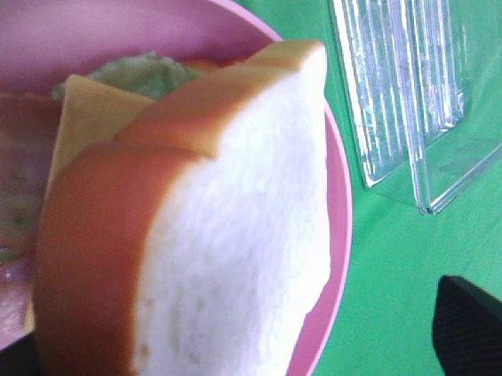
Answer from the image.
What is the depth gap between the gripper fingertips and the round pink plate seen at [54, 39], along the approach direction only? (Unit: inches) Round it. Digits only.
2

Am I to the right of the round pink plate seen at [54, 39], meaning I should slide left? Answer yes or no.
yes

